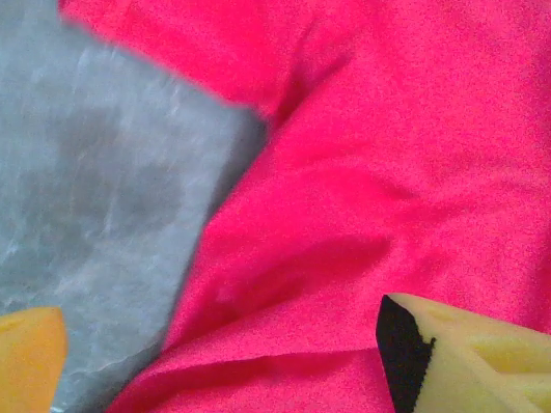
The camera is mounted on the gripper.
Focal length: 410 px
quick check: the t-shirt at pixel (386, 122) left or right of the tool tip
Right
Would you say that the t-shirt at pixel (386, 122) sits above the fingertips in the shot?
Yes
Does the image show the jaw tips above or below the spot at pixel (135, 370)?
Above
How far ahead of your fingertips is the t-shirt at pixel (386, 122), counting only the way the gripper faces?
5.6 inches
